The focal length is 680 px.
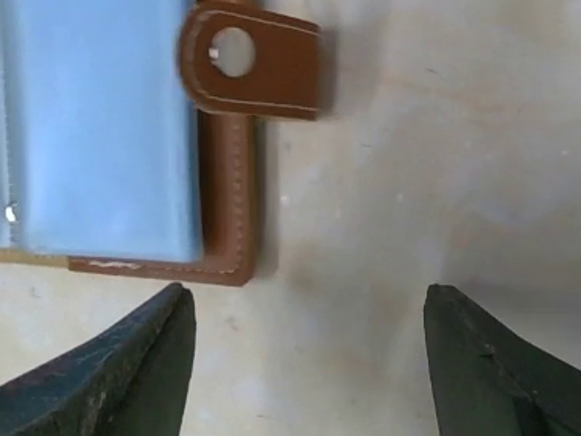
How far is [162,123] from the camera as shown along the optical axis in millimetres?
162

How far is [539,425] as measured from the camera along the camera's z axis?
0.246 feet

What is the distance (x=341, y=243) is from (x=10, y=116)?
0.317ft

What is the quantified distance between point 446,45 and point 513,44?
0.57 inches

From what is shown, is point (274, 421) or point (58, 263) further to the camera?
point (58, 263)

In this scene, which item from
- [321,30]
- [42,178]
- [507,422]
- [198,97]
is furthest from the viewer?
[42,178]

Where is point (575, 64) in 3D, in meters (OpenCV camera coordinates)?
(0.060, -0.032, 0.137)

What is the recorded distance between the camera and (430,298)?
146 mm

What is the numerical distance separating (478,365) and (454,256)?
0.182 feet

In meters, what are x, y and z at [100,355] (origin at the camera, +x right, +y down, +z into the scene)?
(-0.028, 0.021, 0.103)

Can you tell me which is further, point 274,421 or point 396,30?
point 274,421

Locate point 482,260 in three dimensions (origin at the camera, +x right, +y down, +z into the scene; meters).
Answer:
(0.043, 0.010, 0.149)

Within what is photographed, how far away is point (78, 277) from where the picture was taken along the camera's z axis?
19.7 centimetres

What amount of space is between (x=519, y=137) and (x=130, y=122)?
0.09 m

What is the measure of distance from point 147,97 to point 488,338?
0.326 ft

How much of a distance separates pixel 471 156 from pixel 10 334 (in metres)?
0.15

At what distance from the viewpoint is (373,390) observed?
0.538 ft

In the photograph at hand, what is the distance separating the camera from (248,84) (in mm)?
138

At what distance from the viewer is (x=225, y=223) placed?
16.6 centimetres

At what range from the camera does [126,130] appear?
6.57 inches

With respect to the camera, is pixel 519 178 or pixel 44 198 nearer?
pixel 519 178

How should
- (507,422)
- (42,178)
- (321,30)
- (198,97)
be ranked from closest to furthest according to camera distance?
(507,422) → (198,97) → (321,30) → (42,178)

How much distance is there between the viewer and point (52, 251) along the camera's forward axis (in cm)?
18.4
